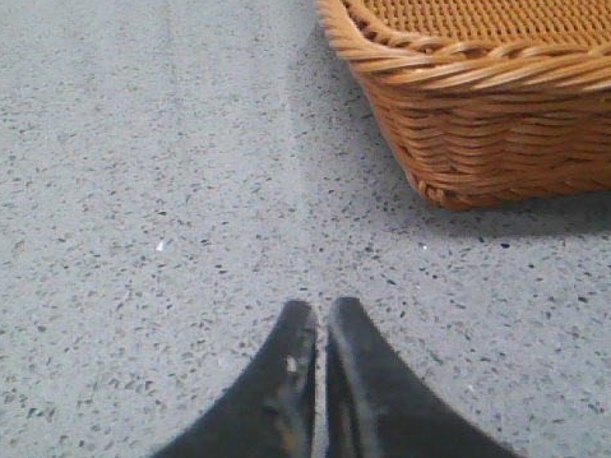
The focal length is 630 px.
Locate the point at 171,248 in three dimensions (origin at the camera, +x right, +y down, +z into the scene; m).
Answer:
(-0.044, 0.006, 0.210)

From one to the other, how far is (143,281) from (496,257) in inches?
4.43

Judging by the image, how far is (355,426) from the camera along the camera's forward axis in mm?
75

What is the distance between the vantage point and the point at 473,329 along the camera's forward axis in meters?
0.180

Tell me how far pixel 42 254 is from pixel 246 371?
0.483 feet

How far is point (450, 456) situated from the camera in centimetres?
6.5

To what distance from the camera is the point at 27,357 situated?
175 millimetres

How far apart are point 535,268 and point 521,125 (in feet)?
0.154

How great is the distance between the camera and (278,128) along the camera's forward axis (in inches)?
10.77

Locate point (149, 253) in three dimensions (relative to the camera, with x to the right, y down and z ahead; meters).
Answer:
(-0.051, 0.008, 0.208)

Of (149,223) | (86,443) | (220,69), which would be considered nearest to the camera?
(86,443)

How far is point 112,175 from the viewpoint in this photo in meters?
0.245

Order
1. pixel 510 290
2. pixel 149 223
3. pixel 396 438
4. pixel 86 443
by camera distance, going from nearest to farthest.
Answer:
pixel 396 438 → pixel 86 443 → pixel 510 290 → pixel 149 223

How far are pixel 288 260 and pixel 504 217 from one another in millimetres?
78

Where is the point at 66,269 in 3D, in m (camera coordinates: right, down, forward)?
(-0.075, 0.013, 0.203)

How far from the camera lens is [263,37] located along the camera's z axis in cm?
35.9

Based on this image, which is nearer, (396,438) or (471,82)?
(396,438)

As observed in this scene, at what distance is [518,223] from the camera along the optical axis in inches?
8.55

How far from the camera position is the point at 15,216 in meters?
0.225

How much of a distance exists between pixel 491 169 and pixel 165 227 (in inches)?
4.39

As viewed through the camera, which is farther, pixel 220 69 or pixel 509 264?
pixel 220 69

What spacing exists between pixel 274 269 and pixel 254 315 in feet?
0.067

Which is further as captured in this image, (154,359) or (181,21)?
(181,21)
